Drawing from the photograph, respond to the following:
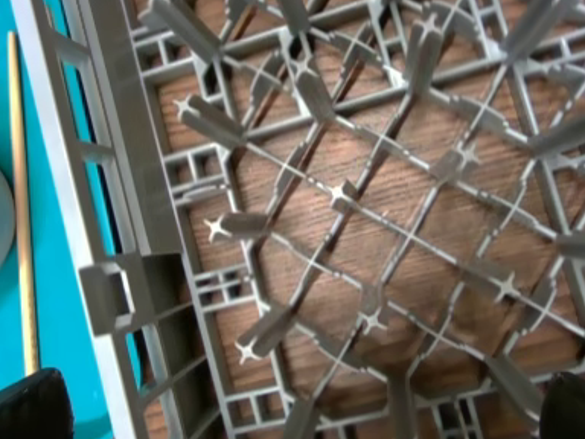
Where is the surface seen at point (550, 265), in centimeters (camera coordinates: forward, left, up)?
(25.8, -13.7, -2.5)

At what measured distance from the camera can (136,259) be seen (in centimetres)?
23.9

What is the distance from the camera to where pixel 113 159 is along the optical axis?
0.808 feet

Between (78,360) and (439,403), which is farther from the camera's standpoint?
(78,360)

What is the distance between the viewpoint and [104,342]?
0.675 ft

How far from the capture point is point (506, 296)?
269 millimetres

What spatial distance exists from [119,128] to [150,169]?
1.17 inches

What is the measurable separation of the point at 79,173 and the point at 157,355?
94 millimetres

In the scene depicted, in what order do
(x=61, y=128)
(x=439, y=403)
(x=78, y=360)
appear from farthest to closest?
(x=78, y=360), (x=439, y=403), (x=61, y=128)

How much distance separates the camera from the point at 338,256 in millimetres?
288

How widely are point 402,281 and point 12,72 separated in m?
0.279

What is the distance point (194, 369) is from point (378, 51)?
0.204 m

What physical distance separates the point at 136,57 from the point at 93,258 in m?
0.143

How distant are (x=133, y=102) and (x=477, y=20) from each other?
192 millimetres

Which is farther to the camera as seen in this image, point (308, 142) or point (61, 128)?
point (308, 142)

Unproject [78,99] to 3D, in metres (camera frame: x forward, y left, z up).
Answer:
(0.282, 0.121, 0.068)

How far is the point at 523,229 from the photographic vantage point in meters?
0.267

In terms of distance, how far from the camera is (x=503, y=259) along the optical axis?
0.883 ft

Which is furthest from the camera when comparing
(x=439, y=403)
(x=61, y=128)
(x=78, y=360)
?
(x=78, y=360)

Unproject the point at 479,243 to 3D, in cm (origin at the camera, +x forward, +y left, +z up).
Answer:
(26.8, -10.2, -1.3)

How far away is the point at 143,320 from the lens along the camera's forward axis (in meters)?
0.232

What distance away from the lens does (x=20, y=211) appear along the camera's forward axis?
31.8 centimetres
